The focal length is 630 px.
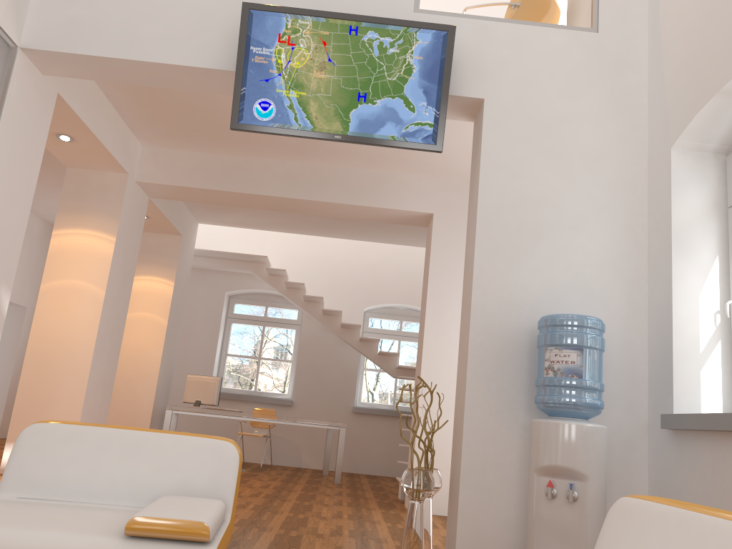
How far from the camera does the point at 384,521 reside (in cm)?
528

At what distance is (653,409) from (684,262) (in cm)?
89

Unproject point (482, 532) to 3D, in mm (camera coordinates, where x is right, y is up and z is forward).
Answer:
(677, -1493, 3674)

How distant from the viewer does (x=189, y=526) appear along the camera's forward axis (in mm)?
2017

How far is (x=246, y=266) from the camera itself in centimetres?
984

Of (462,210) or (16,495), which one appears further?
(462,210)

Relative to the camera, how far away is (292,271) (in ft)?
34.5

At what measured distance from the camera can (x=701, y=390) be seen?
3.60 m

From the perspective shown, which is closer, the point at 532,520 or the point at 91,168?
the point at 532,520

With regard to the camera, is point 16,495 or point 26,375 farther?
point 26,375

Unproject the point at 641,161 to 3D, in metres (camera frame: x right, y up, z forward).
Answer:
(1.84, 0.76, 4.24)

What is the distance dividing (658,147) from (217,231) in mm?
7860

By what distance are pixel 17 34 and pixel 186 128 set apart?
2053 millimetres

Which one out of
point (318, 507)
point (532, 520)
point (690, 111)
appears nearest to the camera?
point (532, 520)

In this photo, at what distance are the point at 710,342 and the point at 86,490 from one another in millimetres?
3336

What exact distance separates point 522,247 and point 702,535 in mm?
2709

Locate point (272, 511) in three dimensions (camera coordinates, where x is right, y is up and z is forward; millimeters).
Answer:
(-765, -1943, 5198)

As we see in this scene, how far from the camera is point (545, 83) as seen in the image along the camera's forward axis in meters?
4.34

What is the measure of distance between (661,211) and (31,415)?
5.58m

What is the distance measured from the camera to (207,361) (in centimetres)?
1015

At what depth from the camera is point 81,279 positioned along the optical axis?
619 centimetres

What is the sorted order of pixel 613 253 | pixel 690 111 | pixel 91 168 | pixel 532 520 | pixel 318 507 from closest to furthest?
1. pixel 532 520
2. pixel 690 111
3. pixel 613 253
4. pixel 318 507
5. pixel 91 168

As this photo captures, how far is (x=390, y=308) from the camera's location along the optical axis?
35.4 feet
